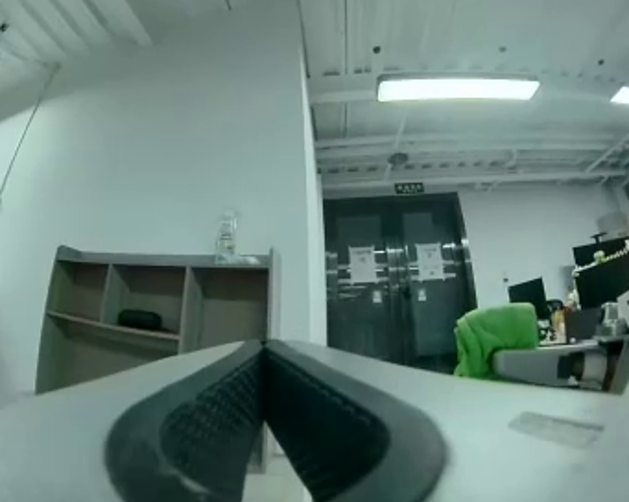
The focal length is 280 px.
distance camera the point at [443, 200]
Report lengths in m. 3.636 meters
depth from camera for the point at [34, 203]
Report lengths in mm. 985 millimeters
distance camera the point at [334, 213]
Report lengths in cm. 361.4 centimeters
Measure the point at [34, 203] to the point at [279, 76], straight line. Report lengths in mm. 1439 millimeters
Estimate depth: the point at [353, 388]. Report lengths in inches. 3.2 inches
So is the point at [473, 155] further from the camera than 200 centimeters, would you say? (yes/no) yes
